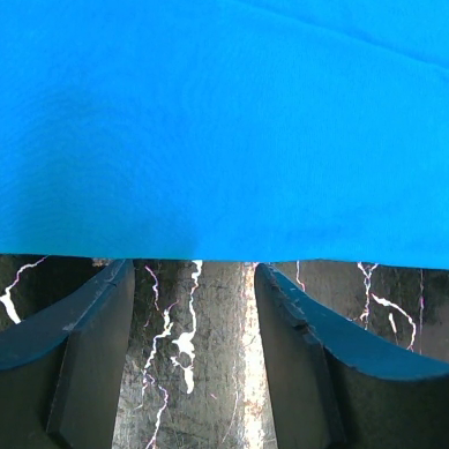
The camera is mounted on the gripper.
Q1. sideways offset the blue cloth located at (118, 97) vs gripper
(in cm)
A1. 3.2 left

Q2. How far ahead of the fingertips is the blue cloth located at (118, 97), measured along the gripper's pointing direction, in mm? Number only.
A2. 76

